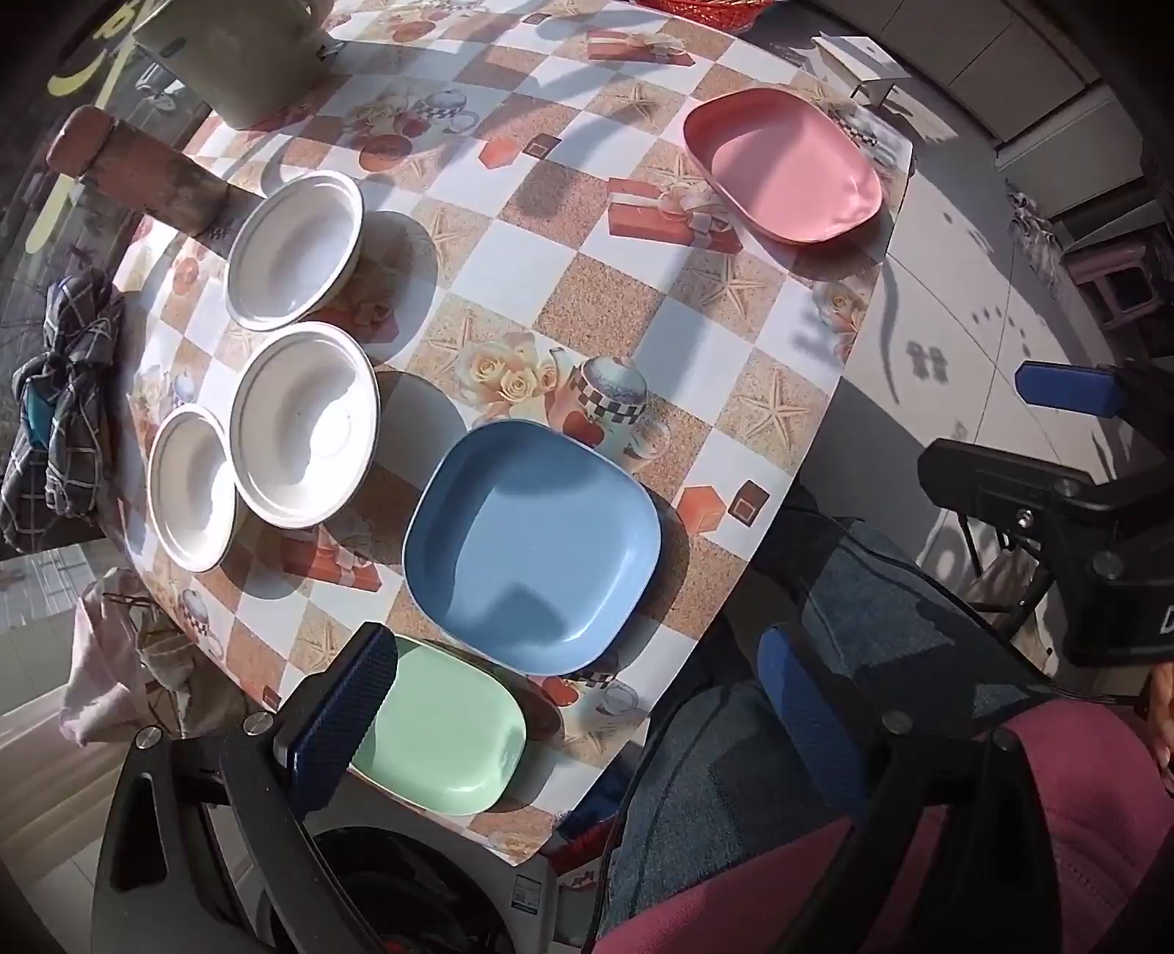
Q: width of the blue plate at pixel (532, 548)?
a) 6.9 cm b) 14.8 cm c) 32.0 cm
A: b) 14.8 cm
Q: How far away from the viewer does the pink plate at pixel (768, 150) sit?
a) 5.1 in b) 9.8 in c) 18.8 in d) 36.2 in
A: b) 9.8 in
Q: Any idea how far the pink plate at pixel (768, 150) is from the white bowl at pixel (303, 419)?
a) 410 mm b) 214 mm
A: a) 410 mm
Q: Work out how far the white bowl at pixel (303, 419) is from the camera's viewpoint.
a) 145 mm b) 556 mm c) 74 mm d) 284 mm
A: d) 284 mm
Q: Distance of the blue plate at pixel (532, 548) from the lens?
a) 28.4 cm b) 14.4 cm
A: a) 28.4 cm
